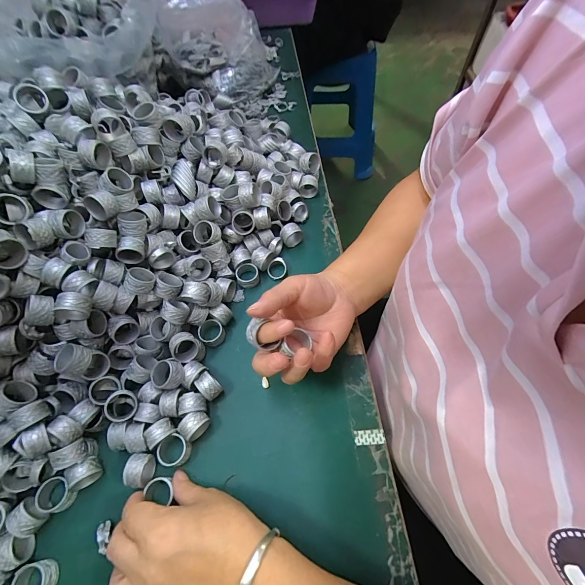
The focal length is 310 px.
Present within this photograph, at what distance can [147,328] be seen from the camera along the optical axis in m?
0.34

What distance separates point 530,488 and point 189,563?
0.21 m

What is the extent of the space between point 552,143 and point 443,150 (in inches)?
4.71

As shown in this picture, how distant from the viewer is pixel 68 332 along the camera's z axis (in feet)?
0.98

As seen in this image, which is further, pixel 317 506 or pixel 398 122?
pixel 398 122

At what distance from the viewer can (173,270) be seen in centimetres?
36.5

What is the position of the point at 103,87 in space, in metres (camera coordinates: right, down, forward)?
(-0.210, -0.228, 0.348)

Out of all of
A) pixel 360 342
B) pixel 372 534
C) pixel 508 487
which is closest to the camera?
pixel 508 487

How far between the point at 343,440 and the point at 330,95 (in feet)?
4.39

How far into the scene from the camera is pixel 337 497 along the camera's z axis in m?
0.28

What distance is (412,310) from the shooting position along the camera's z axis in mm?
249

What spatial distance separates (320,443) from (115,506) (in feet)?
0.64

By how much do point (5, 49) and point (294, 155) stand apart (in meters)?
0.37

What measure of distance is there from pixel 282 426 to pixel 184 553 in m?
0.13

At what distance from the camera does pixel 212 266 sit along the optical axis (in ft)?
1.21

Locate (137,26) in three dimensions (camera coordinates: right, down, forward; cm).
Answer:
(-19.1, -32.9, 38.5)

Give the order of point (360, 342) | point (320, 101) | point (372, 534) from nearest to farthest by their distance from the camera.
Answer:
point (372, 534) → point (360, 342) → point (320, 101)

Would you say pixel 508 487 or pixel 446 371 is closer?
pixel 508 487

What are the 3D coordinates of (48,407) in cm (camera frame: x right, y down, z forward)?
(-22.4, 10.6, 28.7)

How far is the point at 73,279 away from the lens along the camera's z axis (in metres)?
0.29

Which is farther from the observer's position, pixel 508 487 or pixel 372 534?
pixel 372 534

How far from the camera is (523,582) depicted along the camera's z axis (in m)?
0.16

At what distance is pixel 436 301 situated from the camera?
0.23 meters
